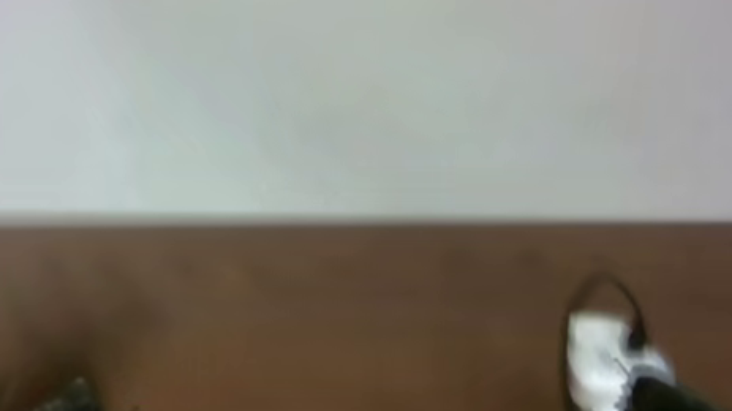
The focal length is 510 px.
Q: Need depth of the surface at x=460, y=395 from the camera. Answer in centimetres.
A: Estimated at 42.6 centimetres.
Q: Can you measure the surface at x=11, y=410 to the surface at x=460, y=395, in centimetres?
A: Just about 41.0 centimetres.
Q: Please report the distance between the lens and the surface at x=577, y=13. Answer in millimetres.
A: Its depth is about 539 millimetres.
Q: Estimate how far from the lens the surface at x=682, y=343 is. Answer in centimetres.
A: Around 45.2 centimetres.
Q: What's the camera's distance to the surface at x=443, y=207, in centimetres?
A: 64.7 centimetres from the camera.
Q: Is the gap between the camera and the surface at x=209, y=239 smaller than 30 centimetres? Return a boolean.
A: False
